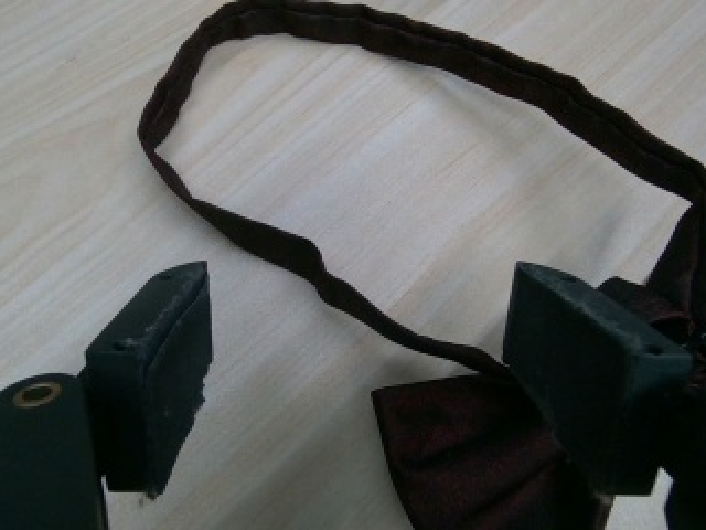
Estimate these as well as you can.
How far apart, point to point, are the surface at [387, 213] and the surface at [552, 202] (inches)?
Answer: 2.1 in
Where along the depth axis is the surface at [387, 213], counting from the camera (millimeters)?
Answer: 149 mm
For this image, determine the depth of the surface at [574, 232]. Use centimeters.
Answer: 15.2 cm
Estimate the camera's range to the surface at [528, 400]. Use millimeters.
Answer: 114 mm
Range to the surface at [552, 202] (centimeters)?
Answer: 15.5 cm
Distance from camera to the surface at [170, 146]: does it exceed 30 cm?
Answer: Nope
